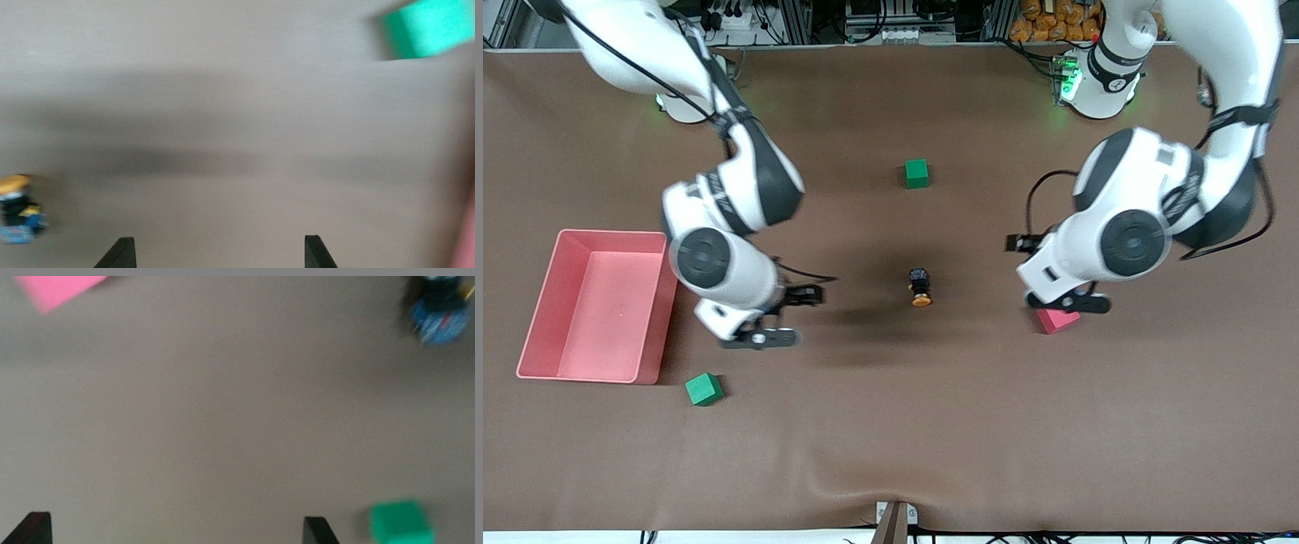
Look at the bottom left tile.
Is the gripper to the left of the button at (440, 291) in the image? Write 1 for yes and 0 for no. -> 1
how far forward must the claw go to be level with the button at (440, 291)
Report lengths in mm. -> 184 millimetres.
